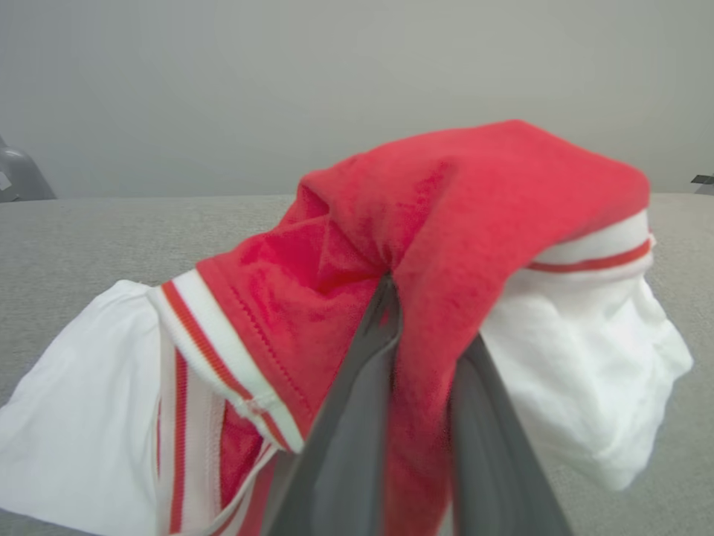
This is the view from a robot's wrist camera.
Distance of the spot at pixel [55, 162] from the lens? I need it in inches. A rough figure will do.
Approx. 22in

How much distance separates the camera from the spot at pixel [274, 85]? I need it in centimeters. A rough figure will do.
Approx. 47cm

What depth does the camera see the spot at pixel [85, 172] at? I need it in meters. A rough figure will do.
Approx. 0.58m

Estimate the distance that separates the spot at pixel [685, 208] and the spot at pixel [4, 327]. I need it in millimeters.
Approx. 699mm

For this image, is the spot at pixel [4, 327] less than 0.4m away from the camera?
Yes

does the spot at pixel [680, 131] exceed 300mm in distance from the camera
Yes

